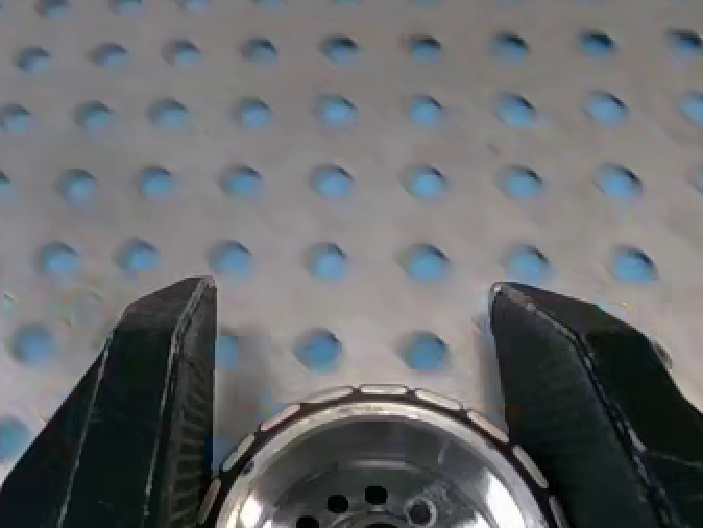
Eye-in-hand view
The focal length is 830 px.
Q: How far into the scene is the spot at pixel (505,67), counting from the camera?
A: 14.8 centimeters
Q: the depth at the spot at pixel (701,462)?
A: 7.0 centimeters
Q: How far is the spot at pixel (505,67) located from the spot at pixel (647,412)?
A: 8.6 centimeters
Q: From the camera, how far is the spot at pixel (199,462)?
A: 9.1 centimeters
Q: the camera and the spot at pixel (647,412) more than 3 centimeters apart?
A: yep
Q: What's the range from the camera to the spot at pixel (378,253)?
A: 13.0 centimeters
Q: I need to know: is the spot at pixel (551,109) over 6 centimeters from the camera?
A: yep
